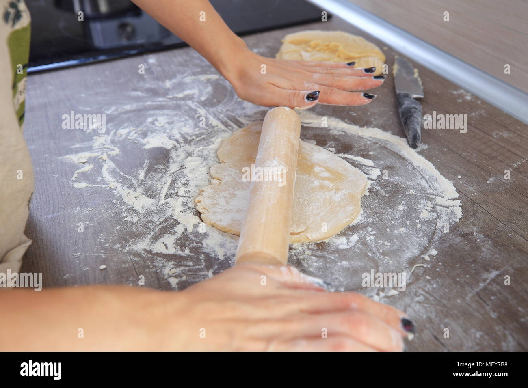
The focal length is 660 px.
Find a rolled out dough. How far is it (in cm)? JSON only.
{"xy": [310, 196], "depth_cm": 85.9}
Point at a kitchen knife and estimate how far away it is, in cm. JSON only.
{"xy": [407, 98], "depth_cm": 105.4}
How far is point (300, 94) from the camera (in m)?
0.968
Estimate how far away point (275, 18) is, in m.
1.384
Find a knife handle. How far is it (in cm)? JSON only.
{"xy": [410, 117], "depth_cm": 100.3}
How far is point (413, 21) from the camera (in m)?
1.267
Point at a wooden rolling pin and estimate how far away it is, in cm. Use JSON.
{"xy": [272, 192], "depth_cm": 79.6}
